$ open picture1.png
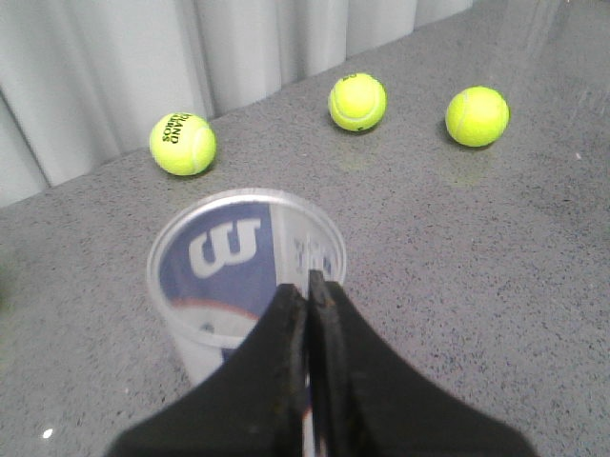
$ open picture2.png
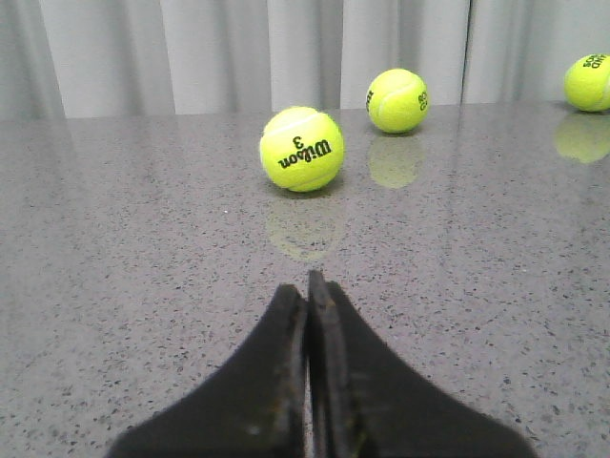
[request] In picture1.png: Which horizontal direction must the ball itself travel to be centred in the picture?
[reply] right
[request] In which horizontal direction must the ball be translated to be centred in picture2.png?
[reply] left
